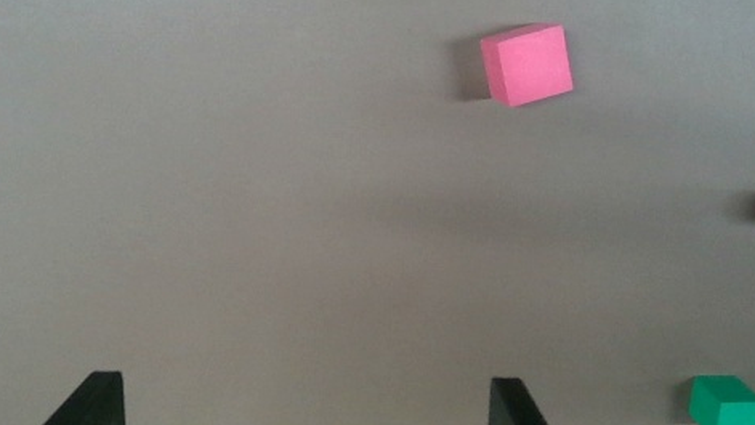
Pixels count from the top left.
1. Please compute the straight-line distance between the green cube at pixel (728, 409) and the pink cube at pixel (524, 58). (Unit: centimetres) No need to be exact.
About 45 centimetres.
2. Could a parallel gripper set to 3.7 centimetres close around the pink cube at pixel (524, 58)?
No.
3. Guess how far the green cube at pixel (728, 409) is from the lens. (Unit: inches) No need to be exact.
About 26 inches.
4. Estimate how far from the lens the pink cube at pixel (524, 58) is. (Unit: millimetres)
About 544 millimetres.
